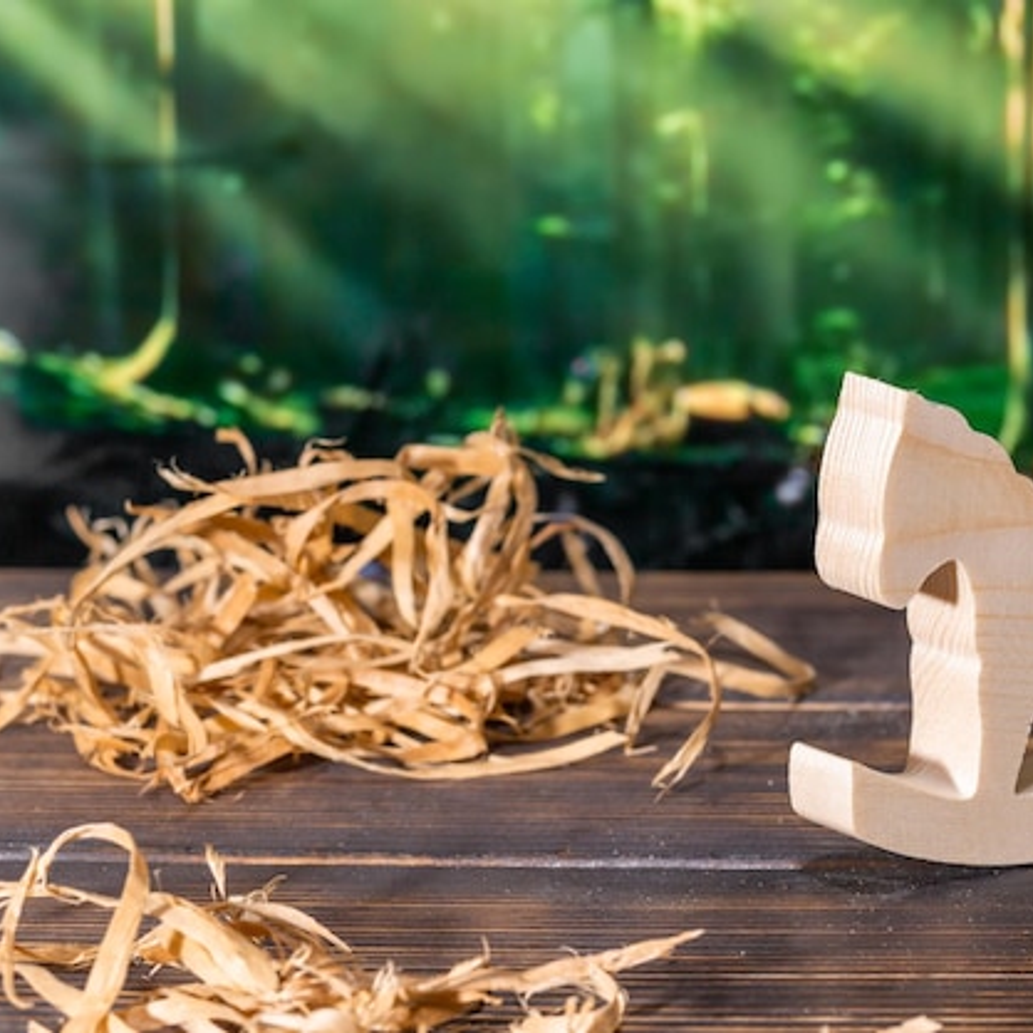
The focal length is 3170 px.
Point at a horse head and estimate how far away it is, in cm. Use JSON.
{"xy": [905, 491], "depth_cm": 72.0}
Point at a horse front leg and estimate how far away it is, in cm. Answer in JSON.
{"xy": [959, 697], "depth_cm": 74.9}
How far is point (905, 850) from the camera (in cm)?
74.4
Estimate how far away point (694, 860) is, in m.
0.763
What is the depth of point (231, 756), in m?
0.827
